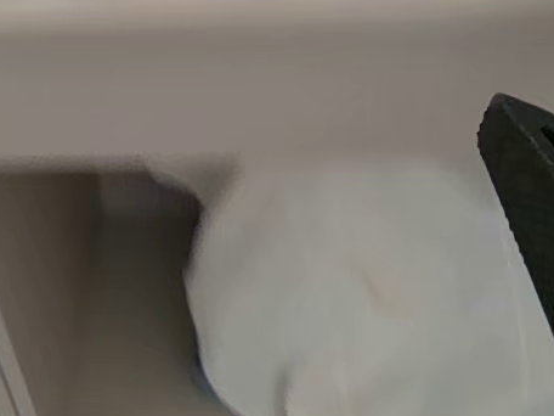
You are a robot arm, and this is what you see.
Can you tell how far point (379, 27) is from the camera? Report lengths in centimetres.
37.8

quick check: point (114, 99) or point (471, 231) closer to cam?
point (114, 99)

What's the distance from my viewpoint to point (399, 372)? Report lengths in centimetres.
70.3

